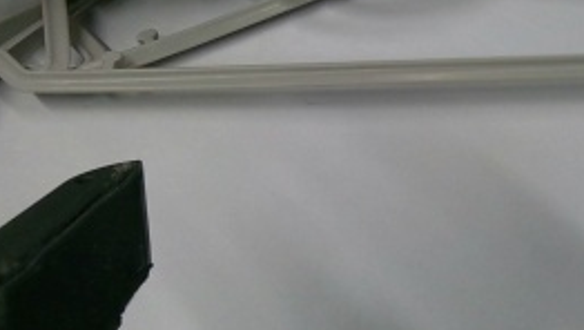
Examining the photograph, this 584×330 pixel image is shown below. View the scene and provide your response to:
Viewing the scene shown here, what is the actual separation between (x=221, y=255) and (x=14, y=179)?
102 mm

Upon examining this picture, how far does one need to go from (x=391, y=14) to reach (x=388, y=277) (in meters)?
0.134

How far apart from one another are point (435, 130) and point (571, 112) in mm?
56

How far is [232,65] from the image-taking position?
21.5 cm

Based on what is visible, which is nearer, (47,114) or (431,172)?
(431,172)

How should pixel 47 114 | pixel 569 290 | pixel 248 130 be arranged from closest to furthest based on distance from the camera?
pixel 569 290
pixel 248 130
pixel 47 114

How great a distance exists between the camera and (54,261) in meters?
0.068

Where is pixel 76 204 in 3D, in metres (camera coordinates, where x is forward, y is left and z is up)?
(0.077, 0.032, -0.006)

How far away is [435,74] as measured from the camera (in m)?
0.193

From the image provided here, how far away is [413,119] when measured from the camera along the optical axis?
19.8 cm

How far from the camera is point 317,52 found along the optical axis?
8.98 inches

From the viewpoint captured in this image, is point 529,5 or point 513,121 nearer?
point 513,121

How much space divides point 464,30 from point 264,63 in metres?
0.096

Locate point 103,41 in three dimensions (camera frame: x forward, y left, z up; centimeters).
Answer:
(25.7, 9.7, 6.5)

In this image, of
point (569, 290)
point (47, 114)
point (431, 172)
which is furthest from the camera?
point (47, 114)

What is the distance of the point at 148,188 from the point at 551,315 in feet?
0.505

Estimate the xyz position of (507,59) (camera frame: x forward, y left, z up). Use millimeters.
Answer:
(193, -90, 44)

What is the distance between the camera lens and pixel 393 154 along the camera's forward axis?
0.190 m

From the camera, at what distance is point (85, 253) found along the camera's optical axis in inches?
2.92

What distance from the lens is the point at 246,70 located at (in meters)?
0.212

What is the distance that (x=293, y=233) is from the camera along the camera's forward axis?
0.589 feet

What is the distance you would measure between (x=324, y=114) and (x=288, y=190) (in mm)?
39

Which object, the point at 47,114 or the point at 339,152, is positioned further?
the point at 47,114
